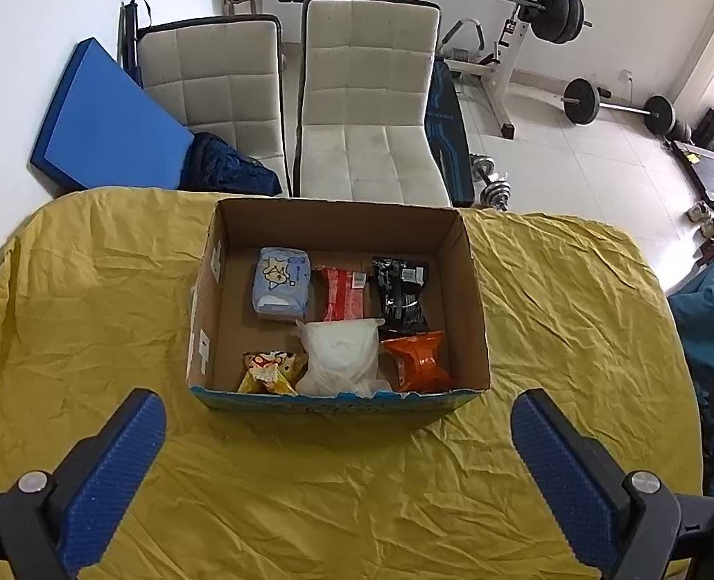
Measure the straight-line distance from point (407,438) to the cardboard box seen at (341,307). [centimeters]
=> ~18.5 cm
So which is further, point (647,86) or the cardboard box seen at (341,307)?
=> Point (647,86)
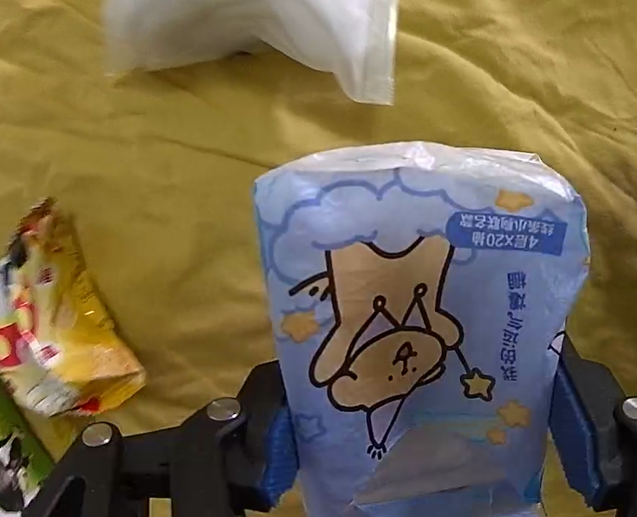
Measure the straight-line distance from point (517,183) to point (366,178). [centimeters]
=> ~2.6 cm
So which is further, point (389,396) or point (574,72)?
=> Point (574,72)
